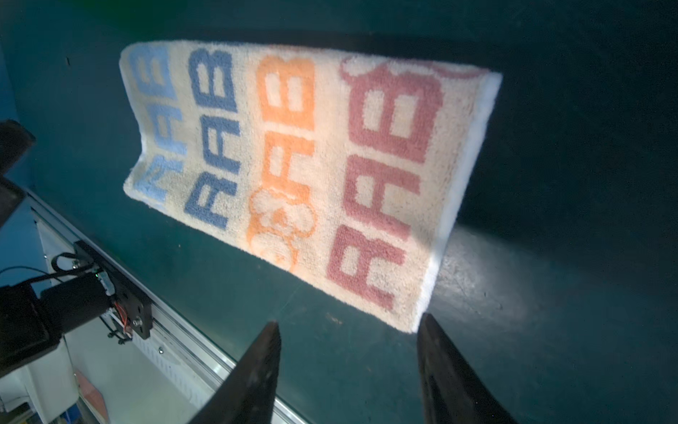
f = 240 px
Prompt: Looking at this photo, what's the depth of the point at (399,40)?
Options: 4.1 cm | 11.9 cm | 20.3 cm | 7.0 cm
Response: 11.9 cm

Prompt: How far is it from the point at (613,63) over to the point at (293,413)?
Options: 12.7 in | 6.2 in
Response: 12.7 in

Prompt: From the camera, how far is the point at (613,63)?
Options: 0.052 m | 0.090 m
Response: 0.090 m

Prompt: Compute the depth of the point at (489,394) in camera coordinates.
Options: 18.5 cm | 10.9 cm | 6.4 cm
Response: 6.4 cm

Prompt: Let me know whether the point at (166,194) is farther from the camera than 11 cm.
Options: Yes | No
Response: Yes

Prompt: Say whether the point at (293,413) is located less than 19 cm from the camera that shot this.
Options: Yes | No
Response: No

